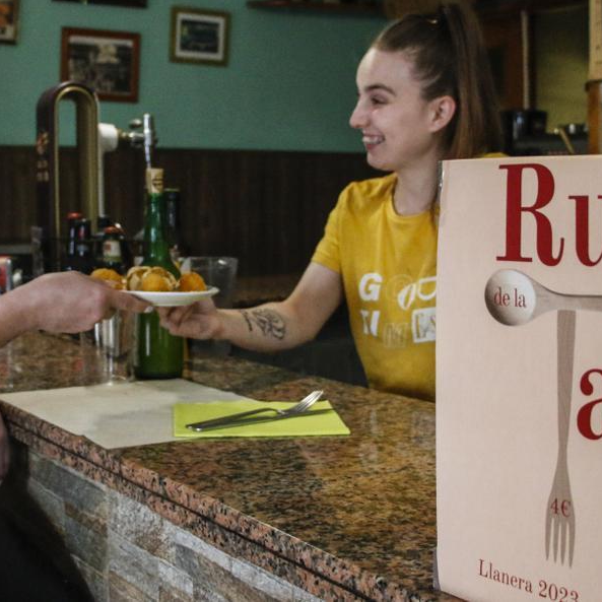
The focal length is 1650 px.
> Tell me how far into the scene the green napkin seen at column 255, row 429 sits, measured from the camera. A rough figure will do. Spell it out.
one hundred ninety-eight centimetres
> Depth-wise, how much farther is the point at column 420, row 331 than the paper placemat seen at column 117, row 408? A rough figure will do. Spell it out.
forty-one centimetres
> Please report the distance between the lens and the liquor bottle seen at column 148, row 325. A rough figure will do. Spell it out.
two hundred thirty-six centimetres
